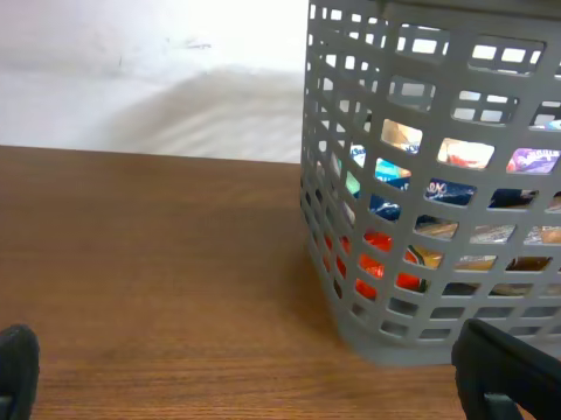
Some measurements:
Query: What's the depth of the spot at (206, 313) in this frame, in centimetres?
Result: 32.6 centimetres
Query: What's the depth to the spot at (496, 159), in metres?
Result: 0.182 metres
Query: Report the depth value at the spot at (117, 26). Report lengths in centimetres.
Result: 50.1 centimetres
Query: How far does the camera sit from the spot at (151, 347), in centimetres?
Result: 28.8 centimetres
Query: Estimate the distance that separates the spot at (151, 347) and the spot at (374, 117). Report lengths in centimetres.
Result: 23.1 centimetres
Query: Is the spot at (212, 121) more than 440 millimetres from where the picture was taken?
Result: yes
